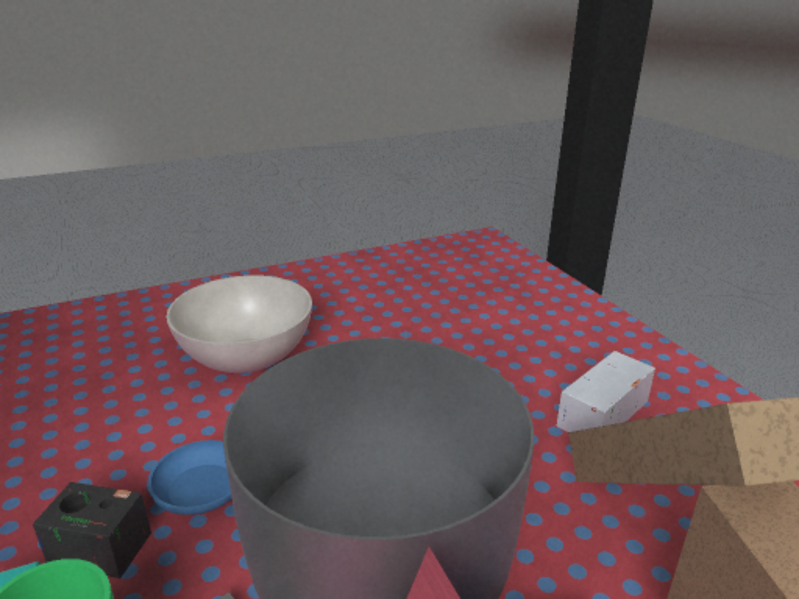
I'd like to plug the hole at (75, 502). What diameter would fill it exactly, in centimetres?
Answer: 2.2
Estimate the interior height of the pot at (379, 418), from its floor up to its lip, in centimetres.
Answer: 11.5
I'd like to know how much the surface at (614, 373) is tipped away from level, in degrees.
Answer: 0
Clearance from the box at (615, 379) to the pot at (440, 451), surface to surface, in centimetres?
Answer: 10.9
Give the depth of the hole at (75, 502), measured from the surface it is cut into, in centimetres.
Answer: 1.3
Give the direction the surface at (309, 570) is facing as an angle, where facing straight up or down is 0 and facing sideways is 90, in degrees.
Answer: 89
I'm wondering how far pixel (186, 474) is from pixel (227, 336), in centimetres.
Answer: 23.0
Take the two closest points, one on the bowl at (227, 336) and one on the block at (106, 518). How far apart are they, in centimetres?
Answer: 18.1
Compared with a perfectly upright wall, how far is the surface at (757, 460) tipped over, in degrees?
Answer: 43
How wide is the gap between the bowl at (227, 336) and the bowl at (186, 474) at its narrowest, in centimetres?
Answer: 10.0
